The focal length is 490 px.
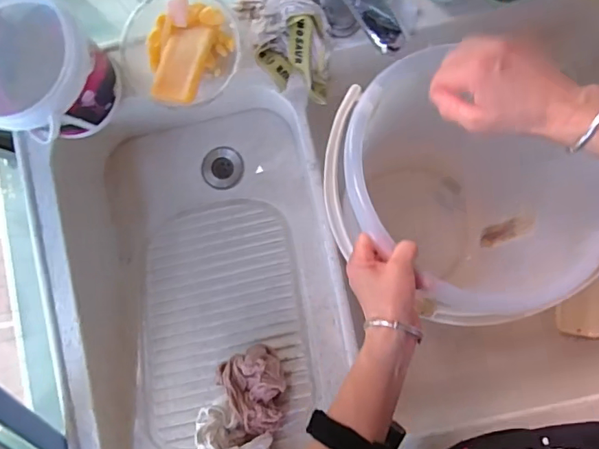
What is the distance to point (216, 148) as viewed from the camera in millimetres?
750

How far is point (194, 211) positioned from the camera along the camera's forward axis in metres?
0.753

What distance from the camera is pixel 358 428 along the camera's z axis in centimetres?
40.4

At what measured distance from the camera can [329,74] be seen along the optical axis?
65.3cm

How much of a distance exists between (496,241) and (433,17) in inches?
12.78

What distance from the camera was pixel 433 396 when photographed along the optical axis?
73.3 centimetres

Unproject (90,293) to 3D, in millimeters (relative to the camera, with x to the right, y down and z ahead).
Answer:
(-273, 90, 660)

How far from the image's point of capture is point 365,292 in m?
0.466

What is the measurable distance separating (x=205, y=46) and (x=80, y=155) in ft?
0.898

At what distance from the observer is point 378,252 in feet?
1.594

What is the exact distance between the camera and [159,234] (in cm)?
73.9

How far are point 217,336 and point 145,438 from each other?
15.5cm

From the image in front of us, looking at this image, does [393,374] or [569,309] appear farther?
[569,309]

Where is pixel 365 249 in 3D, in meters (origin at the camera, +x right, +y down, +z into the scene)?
(0.065, 0.024, 0.481)

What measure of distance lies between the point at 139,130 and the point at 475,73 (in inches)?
20.24

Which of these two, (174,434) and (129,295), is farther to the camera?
(129,295)

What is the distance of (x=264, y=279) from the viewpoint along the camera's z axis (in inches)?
27.35

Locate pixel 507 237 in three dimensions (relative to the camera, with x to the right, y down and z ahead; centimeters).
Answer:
(29.5, 1.7, 68.3)

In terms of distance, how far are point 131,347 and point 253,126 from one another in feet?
1.177

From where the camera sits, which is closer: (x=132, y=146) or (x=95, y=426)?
(x=95, y=426)

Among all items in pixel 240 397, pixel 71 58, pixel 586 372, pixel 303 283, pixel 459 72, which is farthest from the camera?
pixel 586 372

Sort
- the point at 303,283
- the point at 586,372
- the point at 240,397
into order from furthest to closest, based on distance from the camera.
the point at 586,372
the point at 303,283
the point at 240,397

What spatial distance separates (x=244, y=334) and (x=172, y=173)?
26.6cm
